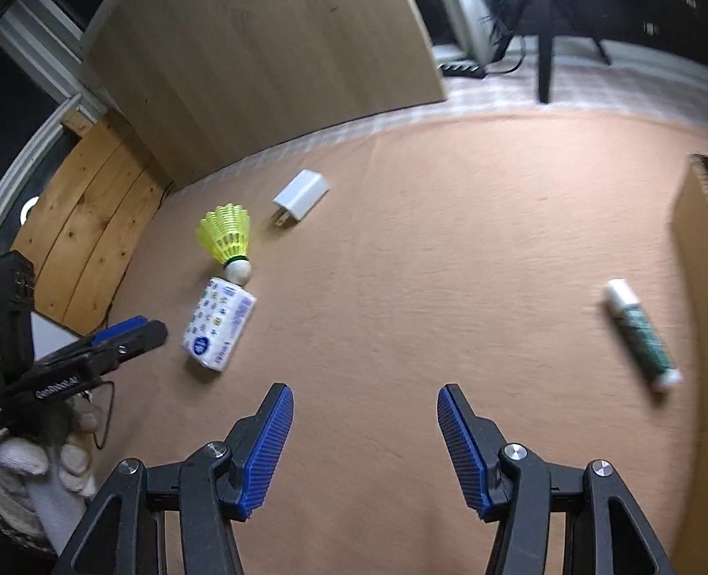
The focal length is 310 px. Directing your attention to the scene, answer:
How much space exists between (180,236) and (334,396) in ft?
1.310

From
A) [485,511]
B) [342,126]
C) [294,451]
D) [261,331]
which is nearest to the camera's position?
[485,511]

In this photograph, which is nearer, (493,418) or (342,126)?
(493,418)

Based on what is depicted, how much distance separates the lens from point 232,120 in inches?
16.23

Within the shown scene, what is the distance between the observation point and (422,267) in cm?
21.5

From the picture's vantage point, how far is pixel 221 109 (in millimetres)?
399

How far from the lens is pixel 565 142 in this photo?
206mm

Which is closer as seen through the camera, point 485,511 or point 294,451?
point 485,511

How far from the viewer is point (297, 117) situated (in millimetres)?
386

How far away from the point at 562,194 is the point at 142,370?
493 millimetres

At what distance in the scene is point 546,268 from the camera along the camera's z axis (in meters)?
0.171

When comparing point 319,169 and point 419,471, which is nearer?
point 419,471

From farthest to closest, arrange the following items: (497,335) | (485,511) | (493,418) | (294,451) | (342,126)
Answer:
(342,126) → (294,451) → (497,335) → (493,418) → (485,511)

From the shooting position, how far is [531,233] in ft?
0.614

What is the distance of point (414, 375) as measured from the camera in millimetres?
181

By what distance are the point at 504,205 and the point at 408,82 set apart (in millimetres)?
211

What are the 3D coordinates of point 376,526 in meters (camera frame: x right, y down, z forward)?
(0.012, 0.139, 0.143)

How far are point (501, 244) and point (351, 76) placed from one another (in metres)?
0.280

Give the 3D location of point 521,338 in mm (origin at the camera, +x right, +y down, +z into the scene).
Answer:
(97, 28, 161)

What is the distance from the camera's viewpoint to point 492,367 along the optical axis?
0.161 metres

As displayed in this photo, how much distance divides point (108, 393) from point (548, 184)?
62.1 cm

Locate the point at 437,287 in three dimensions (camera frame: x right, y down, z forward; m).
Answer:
(0.055, -0.001, 0.202)

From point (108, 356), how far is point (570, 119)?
423 millimetres
